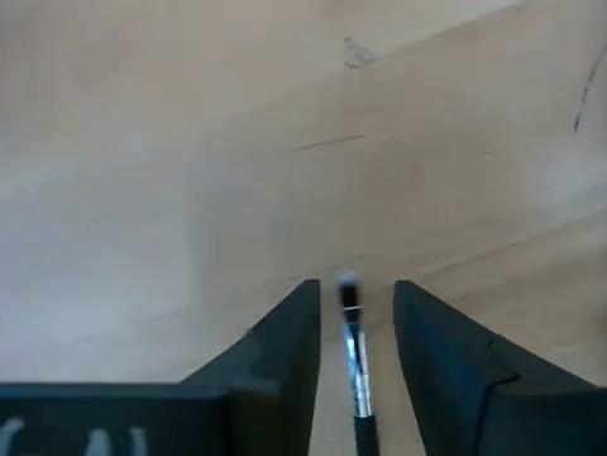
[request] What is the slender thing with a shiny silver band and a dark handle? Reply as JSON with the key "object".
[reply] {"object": "paintbrush"}
[request] Please give distance of pixel 240,352 from the slim brush @ 358,369. Give it in millimeters. Answer in a sentence.
[reply] It's about 51mm.
[request] I'd like to know which is nearer the camera: pixel 94,264 or pixel 240,352. Tell me briefly.
[reply] Looks like pixel 240,352.
[request] Taking depth into account, what's the distance between pixel 278,267 and pixel 325,364 (millimeters)? Tell me briefly.
[reply] Around 29mm, point to point.
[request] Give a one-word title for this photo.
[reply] Paintbrush
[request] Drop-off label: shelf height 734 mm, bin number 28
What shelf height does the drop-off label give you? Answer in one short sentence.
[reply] The label gives a shelf height of 734 mm.
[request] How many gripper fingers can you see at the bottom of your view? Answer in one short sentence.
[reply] There are two gripper fingers in view.
